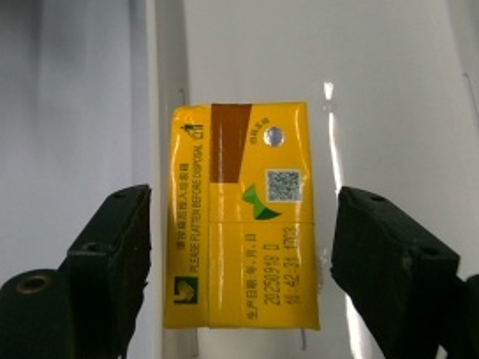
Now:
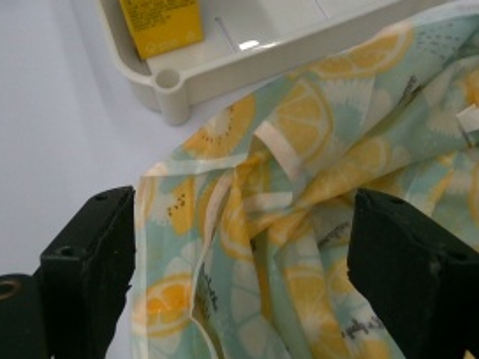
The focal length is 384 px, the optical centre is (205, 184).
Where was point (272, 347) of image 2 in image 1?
out of view
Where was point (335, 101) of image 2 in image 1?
out of view
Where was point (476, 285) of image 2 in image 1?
on the gripper
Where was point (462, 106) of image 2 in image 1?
out of view
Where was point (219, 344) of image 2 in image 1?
out of view
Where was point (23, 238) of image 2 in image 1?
out of view
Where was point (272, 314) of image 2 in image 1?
out of view
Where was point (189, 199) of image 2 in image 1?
out of view
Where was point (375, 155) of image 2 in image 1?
out of view
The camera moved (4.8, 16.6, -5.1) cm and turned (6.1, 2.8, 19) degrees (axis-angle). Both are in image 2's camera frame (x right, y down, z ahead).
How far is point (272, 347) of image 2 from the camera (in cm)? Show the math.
In image 1: out of view, so can't triangulate
Estimated depth ≈ 13.0 cm
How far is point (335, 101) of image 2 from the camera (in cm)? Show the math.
In image 1: out of view, so can't triangulate
Estimated depth ≈ 15.0 cm
